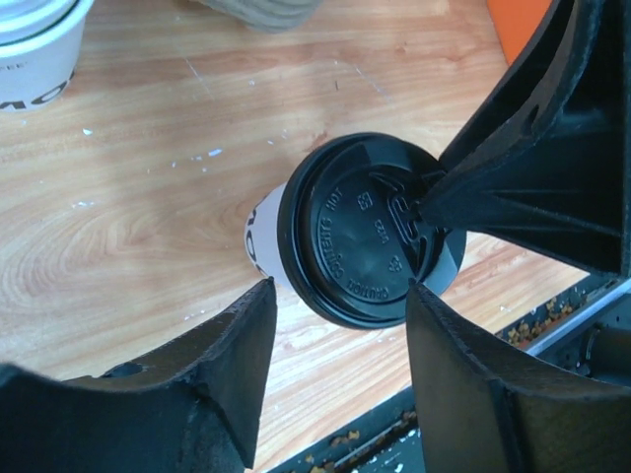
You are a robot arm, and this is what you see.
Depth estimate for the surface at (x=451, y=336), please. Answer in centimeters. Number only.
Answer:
9.2
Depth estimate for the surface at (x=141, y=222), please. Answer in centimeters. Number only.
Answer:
25.6
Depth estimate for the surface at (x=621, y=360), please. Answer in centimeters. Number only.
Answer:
39.4
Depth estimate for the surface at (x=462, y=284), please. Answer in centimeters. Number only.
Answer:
36.7
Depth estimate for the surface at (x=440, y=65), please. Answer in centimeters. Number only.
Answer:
36.2
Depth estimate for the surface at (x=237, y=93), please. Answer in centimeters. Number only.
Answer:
28.3
